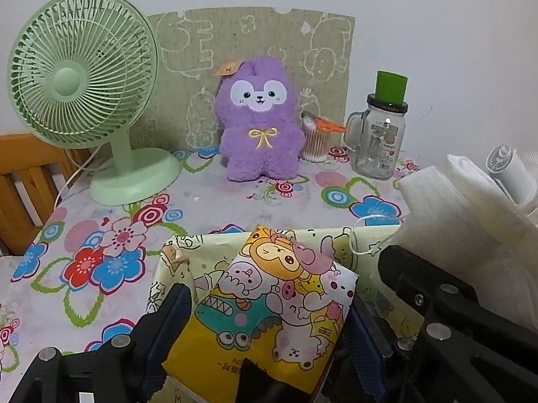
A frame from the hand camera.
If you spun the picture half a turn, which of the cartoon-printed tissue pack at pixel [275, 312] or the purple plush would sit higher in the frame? the cartoon-printed tissue pack
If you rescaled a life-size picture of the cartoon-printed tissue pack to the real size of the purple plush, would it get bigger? yes
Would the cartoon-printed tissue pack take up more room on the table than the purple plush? no
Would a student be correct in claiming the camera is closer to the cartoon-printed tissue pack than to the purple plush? yes
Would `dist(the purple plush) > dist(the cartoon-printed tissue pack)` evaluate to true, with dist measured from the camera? yes
